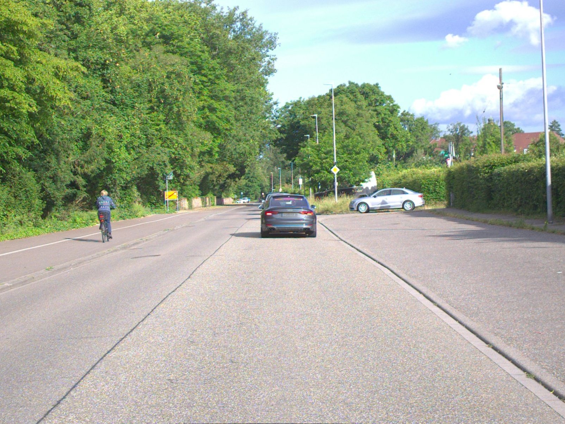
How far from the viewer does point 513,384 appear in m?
9.61

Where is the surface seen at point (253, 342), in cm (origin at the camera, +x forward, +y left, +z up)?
(1192, 28, -128)

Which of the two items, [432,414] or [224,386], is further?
[224,386]

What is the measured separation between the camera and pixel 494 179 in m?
50.7

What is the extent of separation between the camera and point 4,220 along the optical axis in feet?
135

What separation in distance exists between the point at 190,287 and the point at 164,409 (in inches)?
428

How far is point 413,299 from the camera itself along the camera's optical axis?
16.9 metres

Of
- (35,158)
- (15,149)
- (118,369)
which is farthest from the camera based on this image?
(35,158)

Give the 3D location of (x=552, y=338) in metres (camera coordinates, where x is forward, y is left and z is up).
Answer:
(12.11, -2.69, -1.25)

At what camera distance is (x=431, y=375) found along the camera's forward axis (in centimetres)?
999

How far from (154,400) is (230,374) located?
1.31 meters

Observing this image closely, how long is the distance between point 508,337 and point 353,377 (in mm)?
3110

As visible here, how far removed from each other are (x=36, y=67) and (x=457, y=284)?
2862cm

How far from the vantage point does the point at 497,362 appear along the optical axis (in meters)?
10.9

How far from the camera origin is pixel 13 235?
4070 centimetres

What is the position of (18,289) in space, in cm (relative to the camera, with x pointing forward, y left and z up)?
(2098, 460, -133)

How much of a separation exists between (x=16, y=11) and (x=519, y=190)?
20.1m

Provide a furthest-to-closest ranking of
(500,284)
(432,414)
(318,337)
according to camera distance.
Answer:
1. (500,284)
2. (318,337)
3. (432,414)

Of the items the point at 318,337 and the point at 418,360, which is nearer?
the point at 418,360

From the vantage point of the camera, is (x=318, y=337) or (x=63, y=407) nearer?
(x=63, y=407)

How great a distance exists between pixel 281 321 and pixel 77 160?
1781 inches

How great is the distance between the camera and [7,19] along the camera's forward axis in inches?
1647

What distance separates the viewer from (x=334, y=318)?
46.7 feet
